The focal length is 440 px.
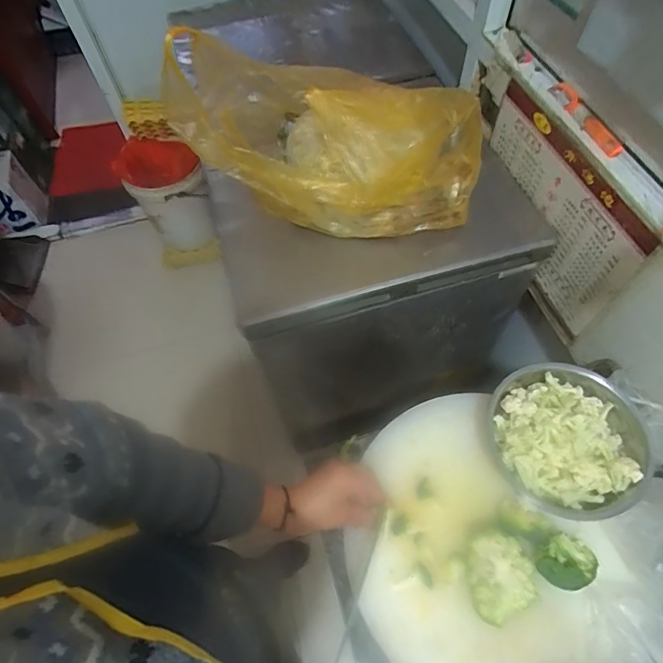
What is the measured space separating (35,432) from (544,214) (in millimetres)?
860

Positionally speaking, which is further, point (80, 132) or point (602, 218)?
point (80, 132)

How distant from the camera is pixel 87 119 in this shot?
225.5 cm

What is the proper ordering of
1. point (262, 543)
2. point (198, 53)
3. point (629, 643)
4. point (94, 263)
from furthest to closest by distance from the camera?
point (94, 263) → point (262, 543) → point (198, 53) → point (629, 643)

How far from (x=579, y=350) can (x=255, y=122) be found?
735mm

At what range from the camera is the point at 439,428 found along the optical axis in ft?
1.974

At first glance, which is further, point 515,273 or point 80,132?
point 80,132

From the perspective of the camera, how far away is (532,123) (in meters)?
0.803

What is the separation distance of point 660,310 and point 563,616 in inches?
17.11

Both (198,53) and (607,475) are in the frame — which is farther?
(198,53)

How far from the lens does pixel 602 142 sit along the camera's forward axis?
0.695 meters

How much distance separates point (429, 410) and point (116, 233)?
1.782 metres

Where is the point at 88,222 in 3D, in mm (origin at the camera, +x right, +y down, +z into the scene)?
(-1061, -478, 1917)

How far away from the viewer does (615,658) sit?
0.475 metres

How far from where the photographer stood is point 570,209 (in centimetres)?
76.1

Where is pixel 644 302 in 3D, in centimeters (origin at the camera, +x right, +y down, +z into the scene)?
(46.5, -4.3, 65.9)

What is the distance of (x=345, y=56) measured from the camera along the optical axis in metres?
1.158

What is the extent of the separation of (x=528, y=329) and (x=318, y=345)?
0.530 m

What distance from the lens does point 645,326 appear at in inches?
26.48

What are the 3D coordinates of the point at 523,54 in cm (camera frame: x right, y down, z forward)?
(36.0, -51.9, 83.3)

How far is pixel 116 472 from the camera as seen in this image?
0.371 m

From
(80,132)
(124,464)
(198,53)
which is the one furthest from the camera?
(80,132)

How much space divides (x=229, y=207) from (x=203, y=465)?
1.851 feet
